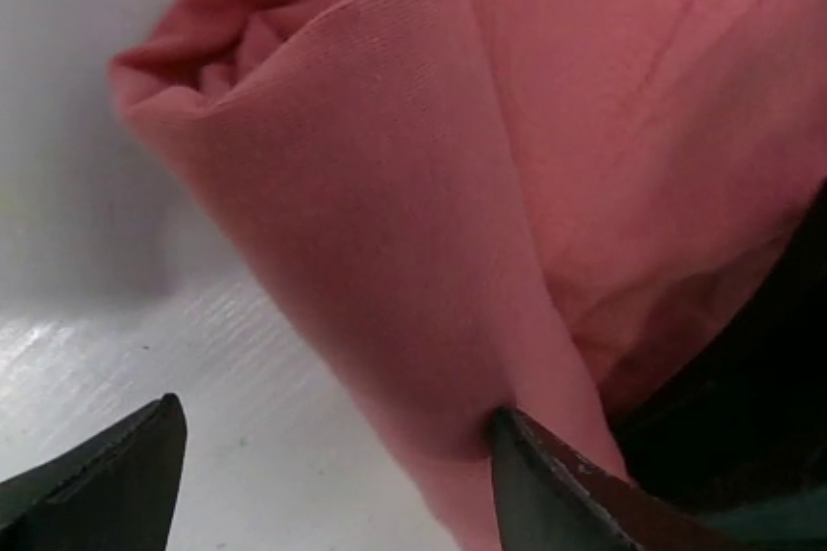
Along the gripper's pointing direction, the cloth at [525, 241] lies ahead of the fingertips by 3 cm.
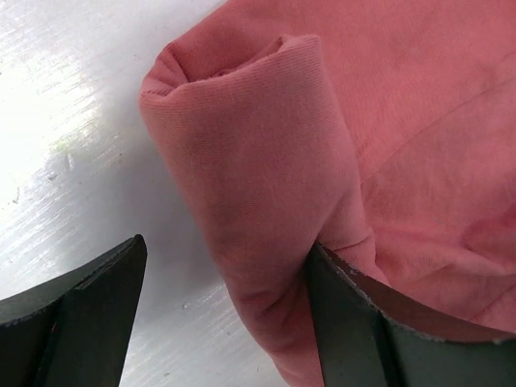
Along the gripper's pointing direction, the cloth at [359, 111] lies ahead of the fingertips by 5 cm.
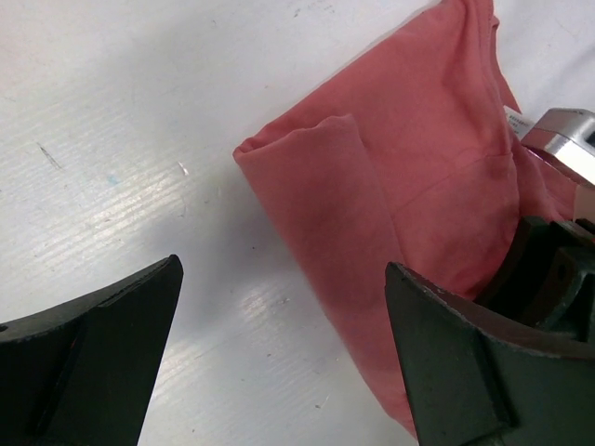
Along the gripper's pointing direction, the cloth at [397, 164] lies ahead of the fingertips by 10 cm.
